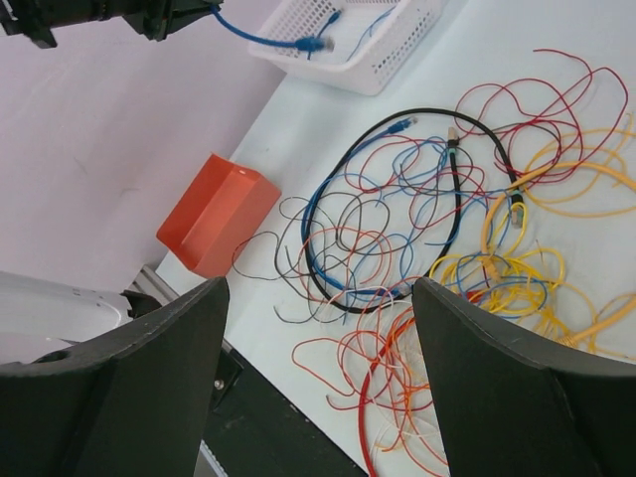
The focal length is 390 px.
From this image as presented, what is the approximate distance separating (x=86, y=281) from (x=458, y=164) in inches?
28.14

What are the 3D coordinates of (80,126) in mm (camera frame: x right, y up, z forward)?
(-424, 201, 674)

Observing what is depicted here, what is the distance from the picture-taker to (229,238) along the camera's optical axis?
63.9 cm

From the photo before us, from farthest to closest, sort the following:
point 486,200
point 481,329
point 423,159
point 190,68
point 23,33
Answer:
point 190,68 → point 423,159 → point 486,200 → point 23,33 → point 481,329

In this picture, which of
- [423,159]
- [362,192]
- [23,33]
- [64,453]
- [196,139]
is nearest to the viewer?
[64,453]

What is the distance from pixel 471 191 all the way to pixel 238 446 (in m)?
0.432

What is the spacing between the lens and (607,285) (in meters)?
0.352

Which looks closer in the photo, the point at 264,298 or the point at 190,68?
the point at 264,298

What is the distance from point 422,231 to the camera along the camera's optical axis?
478mm

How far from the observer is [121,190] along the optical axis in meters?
0.752

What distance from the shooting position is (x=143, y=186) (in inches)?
30.57

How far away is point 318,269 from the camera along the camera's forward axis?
1.801 ft

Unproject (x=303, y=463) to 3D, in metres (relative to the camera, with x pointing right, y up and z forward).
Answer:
(-0.021, -0.250, 0.434)

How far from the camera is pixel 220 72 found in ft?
2.647

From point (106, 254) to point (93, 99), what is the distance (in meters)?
0.293

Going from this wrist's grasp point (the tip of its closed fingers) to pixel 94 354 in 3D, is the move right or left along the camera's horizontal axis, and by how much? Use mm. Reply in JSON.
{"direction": "left", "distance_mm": 44}

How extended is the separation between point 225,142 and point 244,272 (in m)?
0.364

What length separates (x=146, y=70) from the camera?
0.715 metres

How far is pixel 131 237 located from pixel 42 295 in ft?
1.276

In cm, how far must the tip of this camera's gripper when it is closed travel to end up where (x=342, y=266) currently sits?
38.3

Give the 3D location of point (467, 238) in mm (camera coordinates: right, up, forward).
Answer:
(168, 2, 449)

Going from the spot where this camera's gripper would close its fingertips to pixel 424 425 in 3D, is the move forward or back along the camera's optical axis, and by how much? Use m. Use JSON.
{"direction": "forward", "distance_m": 0.236}

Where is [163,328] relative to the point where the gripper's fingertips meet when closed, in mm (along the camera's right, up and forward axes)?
(-37, -4, -57)

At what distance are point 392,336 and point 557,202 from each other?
0.754 ft

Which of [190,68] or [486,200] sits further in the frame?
[190,68]

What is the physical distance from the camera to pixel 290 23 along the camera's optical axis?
80.5 cm

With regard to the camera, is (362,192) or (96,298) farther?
(362,192)
